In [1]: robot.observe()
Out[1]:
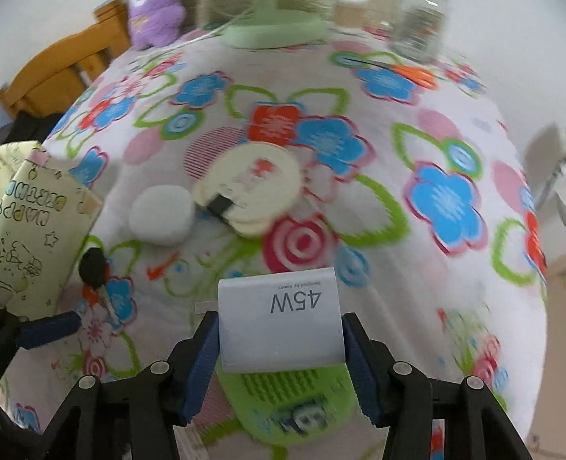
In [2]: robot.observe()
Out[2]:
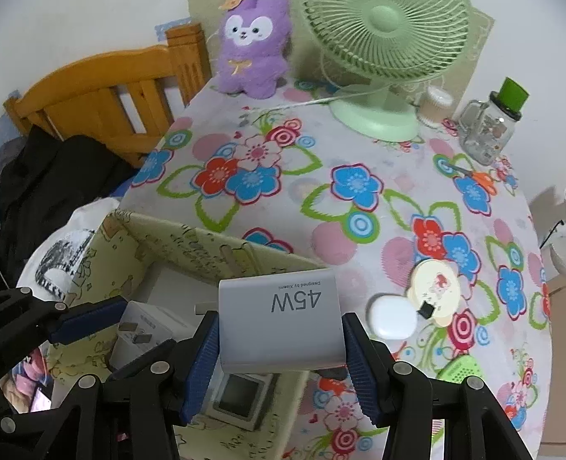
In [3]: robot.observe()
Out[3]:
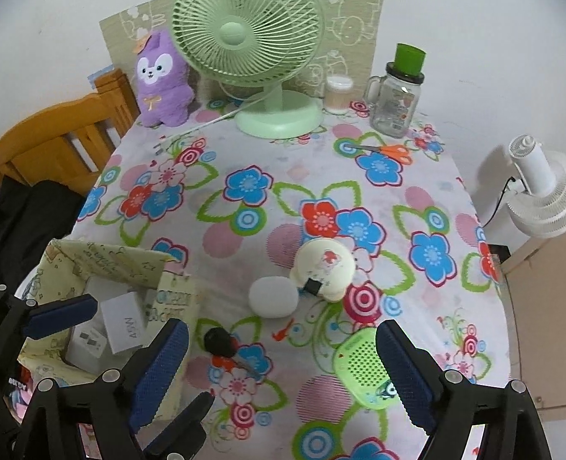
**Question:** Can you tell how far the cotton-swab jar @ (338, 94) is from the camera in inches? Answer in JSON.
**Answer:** {"value_in": 18.1}

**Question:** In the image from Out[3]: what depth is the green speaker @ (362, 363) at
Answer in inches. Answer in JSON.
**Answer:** {"value_in": 9.4}

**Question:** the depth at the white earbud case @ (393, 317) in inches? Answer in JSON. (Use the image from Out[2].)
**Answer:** {"value_in": 9.2}

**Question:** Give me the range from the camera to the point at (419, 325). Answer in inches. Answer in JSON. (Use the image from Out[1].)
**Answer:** {"value_in": 5.5}

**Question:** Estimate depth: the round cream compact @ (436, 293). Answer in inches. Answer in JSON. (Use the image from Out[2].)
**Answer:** {"value_in": 10.0}

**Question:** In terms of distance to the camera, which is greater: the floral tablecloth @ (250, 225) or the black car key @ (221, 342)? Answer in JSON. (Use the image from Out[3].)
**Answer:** {"value": "floral tablecloth"}

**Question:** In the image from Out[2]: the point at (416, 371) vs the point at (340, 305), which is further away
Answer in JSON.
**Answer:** {"value": "point at (340, 305)"}

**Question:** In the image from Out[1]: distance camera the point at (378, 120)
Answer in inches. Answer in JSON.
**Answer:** {"value_in": 8.8}

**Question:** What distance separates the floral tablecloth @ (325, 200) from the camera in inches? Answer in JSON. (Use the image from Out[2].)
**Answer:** {"value_in": 12.7}

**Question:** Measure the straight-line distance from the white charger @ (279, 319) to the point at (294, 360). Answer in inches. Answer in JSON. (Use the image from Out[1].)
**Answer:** {"value_in": 0.8}

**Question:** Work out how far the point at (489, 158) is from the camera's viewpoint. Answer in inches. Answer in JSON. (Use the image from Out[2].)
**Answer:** {"value_in": 14.4}

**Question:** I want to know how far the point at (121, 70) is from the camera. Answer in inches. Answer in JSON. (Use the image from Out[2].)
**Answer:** {"value_in": 17.9}

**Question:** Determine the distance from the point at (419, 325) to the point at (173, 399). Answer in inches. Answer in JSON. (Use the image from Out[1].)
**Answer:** {"value_in": 5.7}

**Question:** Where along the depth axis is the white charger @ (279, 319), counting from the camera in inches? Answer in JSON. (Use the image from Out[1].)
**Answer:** {"value_in": 4.2}

